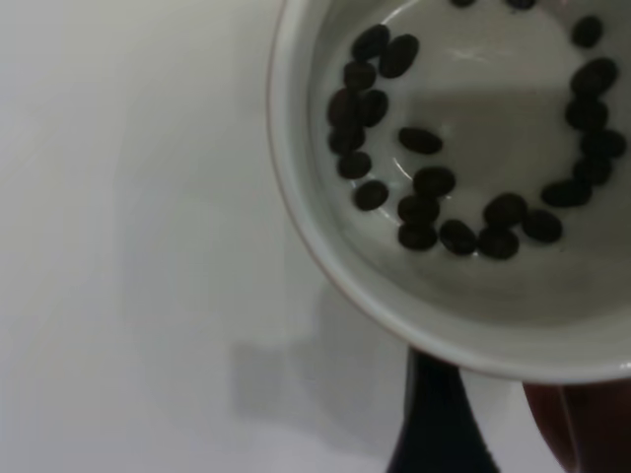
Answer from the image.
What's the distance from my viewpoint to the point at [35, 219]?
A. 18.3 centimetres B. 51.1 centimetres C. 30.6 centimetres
A

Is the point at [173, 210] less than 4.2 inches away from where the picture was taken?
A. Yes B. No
B

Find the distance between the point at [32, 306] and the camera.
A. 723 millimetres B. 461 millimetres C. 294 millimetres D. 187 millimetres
D

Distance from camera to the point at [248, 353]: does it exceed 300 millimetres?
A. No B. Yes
A

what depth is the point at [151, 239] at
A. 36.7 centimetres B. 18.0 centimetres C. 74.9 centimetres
B

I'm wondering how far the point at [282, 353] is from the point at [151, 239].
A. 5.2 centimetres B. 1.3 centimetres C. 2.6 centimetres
A

